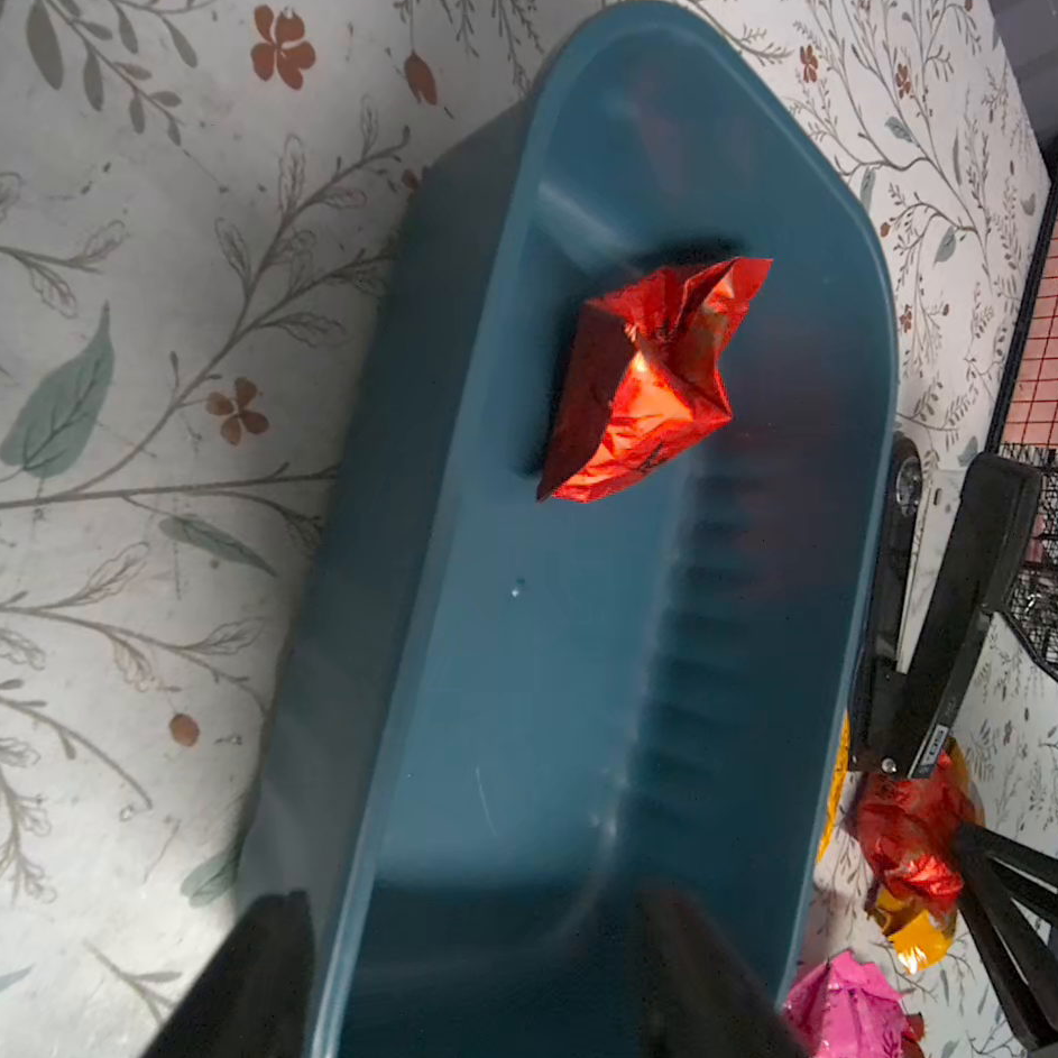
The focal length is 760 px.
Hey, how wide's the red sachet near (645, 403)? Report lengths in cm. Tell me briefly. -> The true width of the red sachet near (645, 403) is 4.8 cm.
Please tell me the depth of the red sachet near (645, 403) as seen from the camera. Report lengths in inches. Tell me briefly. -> Measured from the camera, the red sachet near (645, 403) is 8.1 in away.
